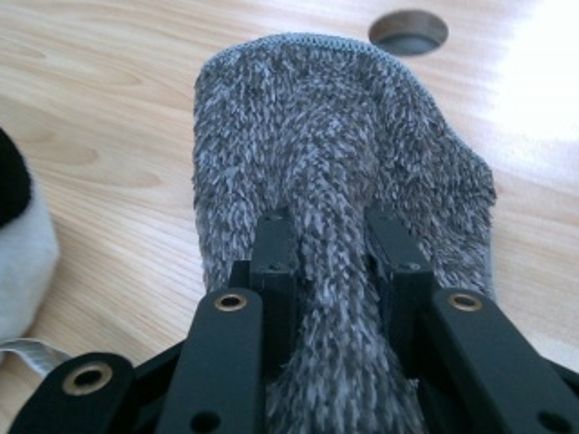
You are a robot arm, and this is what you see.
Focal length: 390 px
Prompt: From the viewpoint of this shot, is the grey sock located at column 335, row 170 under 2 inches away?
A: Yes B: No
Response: B

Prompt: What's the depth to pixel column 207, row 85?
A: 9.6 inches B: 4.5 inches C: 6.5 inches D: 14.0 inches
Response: C

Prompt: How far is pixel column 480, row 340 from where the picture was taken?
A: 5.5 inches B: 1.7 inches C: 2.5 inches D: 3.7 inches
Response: C

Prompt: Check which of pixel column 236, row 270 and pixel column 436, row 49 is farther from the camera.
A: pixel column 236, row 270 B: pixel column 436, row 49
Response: B

